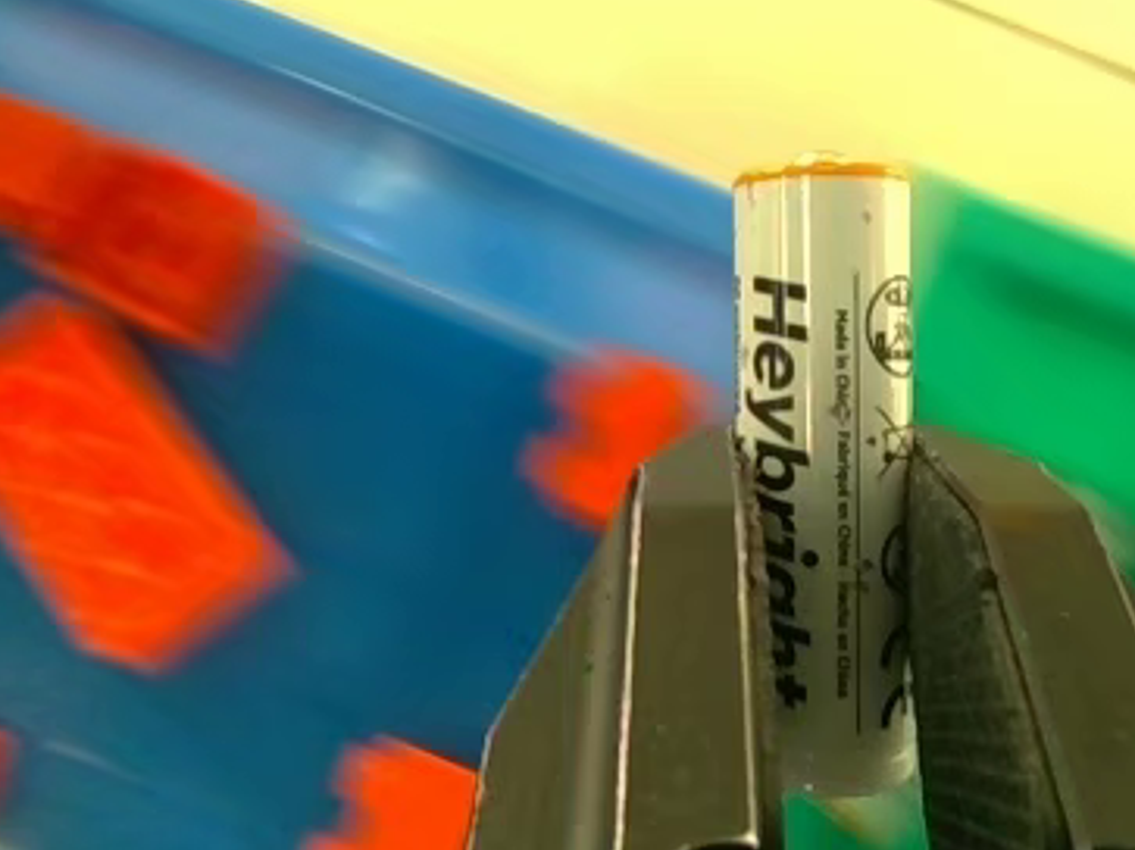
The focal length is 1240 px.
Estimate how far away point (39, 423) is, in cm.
21.3
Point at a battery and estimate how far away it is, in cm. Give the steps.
Position in the image: (820, 220)
Endpoints: (822, 157), (826, 795)
Span in the image = sqrt((826 - 822)**2 + (795 - 157)**2) = 638 px
Real span ~ 4.7 cm
Depth = focal length * real span / span in the image = 1240 * 4.7 / 638 = 9.1 cm
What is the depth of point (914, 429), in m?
0.092
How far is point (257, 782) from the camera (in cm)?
19.8
